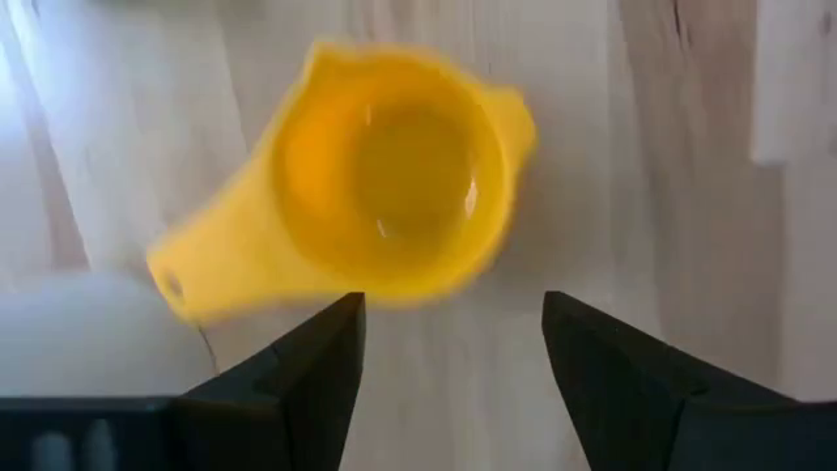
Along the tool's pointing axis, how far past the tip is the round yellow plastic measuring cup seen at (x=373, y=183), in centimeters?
~4.9 cm.

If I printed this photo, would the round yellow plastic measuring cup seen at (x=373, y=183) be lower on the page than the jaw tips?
No.

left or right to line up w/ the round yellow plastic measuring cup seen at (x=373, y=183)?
Left.

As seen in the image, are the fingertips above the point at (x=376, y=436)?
Yes.

